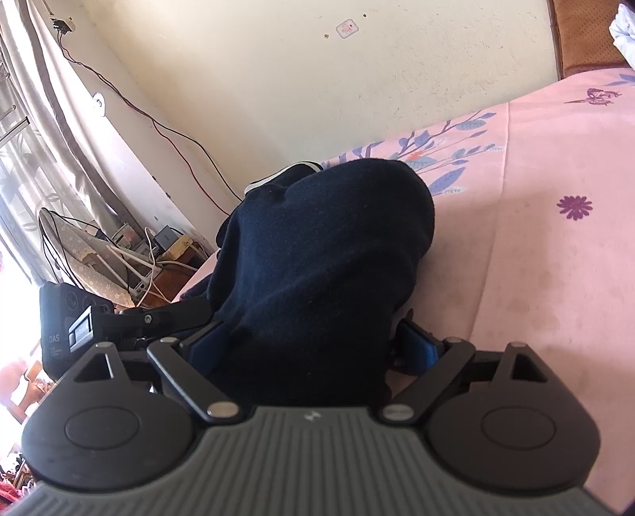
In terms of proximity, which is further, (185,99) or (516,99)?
(185,99)

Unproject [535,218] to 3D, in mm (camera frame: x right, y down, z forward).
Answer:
(143, -23, 146)

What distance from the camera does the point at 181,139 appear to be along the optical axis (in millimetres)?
741

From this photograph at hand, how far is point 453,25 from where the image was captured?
0.917 feet

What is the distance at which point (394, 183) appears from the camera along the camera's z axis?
137 mm

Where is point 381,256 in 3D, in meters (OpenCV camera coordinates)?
(0.029, 0.001, 0.119)

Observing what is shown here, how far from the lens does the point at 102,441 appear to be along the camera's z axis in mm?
38

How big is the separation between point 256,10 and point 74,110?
73.2cm

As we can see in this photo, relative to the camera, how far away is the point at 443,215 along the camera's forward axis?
0.219m

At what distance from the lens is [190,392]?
0.202 feet

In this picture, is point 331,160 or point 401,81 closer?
point 401,81

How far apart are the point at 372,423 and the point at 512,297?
114 mm

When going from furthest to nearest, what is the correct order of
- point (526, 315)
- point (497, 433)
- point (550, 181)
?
point (550, 181), point (526, 315), point (497, 433)

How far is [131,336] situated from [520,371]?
189 mm

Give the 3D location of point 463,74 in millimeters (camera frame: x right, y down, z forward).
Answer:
(223, -261, 329)

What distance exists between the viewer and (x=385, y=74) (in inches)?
15.47

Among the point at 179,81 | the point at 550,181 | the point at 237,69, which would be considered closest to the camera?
the point at 550,181

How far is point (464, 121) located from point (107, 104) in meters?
0.854

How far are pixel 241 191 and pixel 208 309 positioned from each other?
661 millimetres

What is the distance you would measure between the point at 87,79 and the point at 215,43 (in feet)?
1.477

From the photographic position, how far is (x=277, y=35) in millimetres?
420

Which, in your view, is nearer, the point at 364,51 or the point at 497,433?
the point at 497,433

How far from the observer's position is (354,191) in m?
0.138
